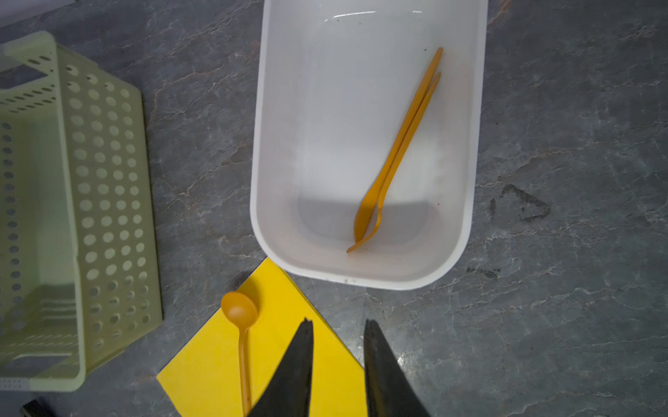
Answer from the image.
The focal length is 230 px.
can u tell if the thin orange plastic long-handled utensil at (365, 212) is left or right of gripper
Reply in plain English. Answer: Right, I think.
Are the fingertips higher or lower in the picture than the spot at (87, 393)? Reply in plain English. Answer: In the picture, the fingertips appear higher than the spot at (87, 393).
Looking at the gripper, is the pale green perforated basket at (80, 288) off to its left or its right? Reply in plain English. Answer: Hmm, left.
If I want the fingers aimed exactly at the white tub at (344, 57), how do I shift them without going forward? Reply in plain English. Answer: Translate 10 millimetres right and 102 millimetres up.
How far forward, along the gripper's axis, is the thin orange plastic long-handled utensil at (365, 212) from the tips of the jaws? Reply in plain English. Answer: 140 millimetres.
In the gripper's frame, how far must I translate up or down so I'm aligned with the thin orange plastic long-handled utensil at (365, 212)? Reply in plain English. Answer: Shift 26 millimetres down.
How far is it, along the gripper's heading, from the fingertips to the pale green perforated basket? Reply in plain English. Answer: The pale green perforated basket: 87 millimetres.
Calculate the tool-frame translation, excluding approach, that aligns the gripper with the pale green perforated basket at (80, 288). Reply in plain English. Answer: It's 218 millimetres left and 65 millimetres down in the gripper's frame.
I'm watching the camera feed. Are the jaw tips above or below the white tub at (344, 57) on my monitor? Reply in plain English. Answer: The jaw tips appear below the white tub at (344, 57) in the picture.
